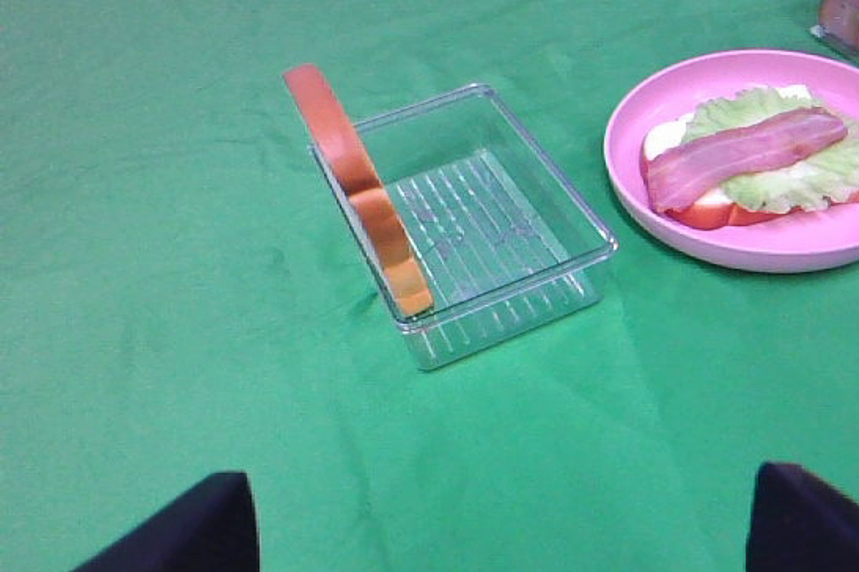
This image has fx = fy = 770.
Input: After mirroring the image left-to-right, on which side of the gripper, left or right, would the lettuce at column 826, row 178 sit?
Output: left
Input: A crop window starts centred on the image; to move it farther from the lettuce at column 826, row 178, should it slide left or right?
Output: left
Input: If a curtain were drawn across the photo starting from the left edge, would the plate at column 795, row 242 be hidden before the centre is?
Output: no
